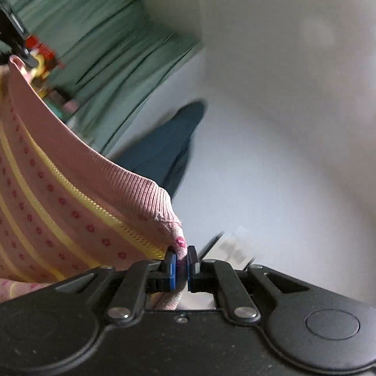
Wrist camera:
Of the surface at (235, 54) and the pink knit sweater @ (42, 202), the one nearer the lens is the pink knit sweater @ (42, 202).
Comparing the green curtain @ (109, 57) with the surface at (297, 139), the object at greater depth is the surface at (297, 139).
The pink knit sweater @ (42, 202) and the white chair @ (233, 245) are 1.67 meters apart.
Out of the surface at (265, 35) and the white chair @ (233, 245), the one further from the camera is the white chair @ (233, 245).
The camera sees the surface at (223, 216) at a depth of 1.74 meters.
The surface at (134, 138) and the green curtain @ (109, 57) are 0.78 meters apart.
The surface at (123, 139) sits 1.59 meters from the camera.
